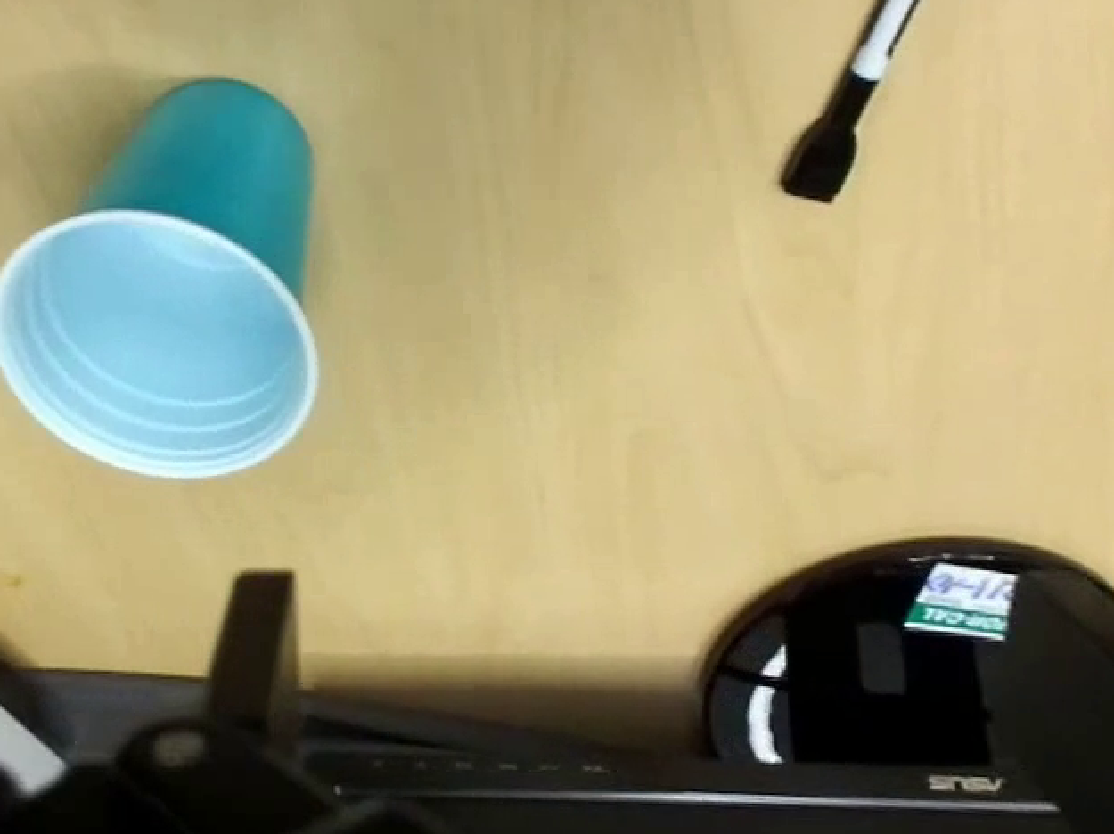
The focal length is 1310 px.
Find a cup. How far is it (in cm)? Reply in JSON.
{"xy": [220, 177], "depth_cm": 38.6}
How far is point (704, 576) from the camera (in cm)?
59.1
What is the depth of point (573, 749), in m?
0.673
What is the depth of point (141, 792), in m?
0.110
